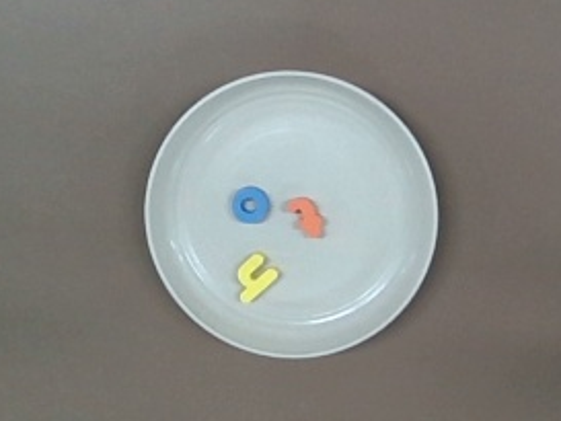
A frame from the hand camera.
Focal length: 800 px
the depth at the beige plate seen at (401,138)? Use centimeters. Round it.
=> 53
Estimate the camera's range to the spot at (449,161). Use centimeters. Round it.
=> 54
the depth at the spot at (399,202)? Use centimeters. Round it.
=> 55
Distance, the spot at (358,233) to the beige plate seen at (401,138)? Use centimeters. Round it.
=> 8
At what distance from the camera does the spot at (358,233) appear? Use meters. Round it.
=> 0.56
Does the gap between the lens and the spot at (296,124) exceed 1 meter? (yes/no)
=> no
